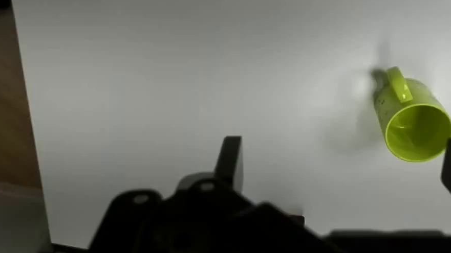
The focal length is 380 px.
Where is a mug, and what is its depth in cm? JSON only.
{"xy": [413, 124], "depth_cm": 55.4}
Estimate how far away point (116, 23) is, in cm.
56.5
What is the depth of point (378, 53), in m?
0.54
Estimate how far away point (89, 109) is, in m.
0.64
